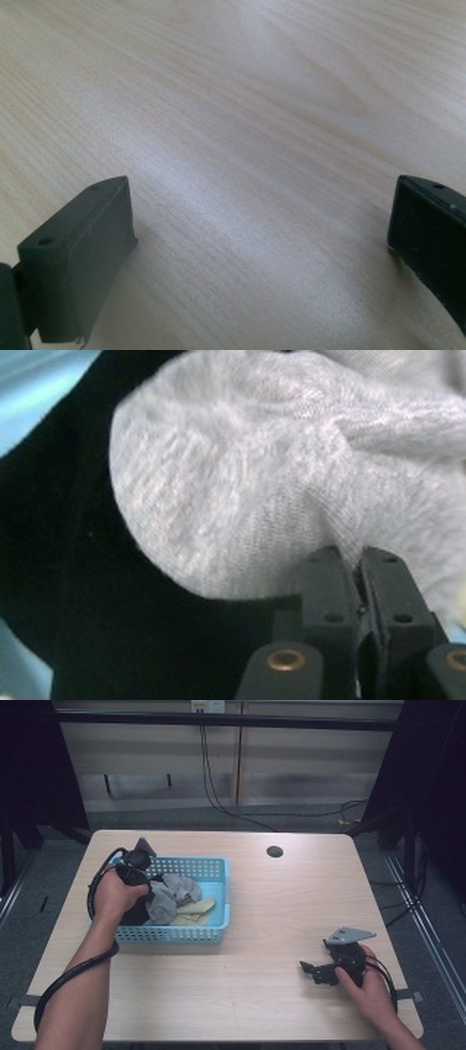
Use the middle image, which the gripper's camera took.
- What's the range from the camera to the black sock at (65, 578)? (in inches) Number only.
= 6.2
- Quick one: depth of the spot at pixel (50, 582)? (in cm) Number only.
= 15.9
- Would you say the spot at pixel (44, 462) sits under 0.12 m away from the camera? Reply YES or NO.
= NO
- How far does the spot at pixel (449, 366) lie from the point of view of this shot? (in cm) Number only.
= 14.1
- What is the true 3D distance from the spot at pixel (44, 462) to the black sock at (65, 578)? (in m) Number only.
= 0.037
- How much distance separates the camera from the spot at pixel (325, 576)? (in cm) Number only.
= 9.3
